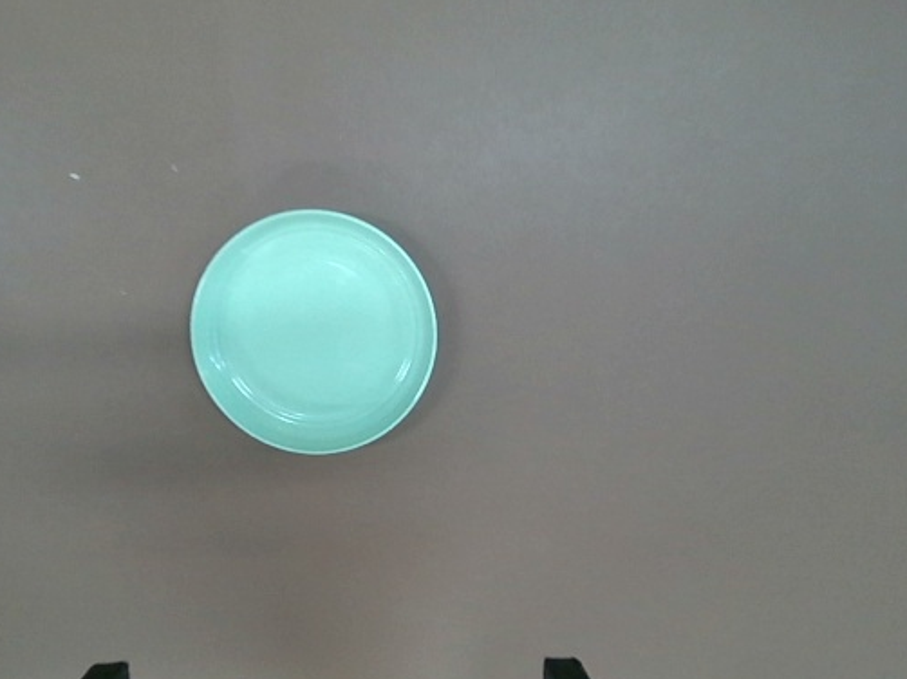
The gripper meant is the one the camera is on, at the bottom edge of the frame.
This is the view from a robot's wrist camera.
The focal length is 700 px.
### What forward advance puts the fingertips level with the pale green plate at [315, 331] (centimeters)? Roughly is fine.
43 cm

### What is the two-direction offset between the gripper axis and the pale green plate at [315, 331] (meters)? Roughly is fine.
0.04 m to the left; 0.08 m up

